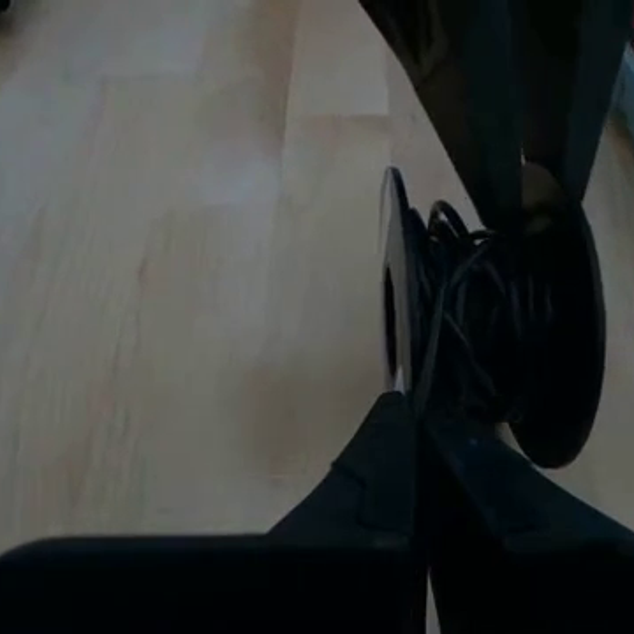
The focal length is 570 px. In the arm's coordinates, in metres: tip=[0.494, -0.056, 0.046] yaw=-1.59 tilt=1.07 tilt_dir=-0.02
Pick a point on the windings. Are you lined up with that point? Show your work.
Windings: pixel (446, 377)
Spot straight below the gripper: (399, 506)
Offset right in the picture ~ 0.008 m
Offset up in the picture ~ 0.009 m
Picture right, in the arm's axes = (cos(yaw), sin(yaw)) = (cos(-1.59), sin(-1.59)) = (-0.019, -1.000)
Picture up, in the arm's axes = (-sin(yaw), cos(yaw)) = (1.000, -0.019)
Move = offset right * picture right + offset up * picture up = 0.008 * (-0.019, -1.000) + 0.009 * (1.000, -0.019) = (0.009, -0.008) m
New position = tip + move = (0.494, -0.056) + (0.009, -0.008) = (0.503, -0.064) m
Distance to move = sqrt(0.009**2 + (-0.008)**2) = 0.012 m
Lined up (within 0.02 m)? 0.012 < 0.02, so yes
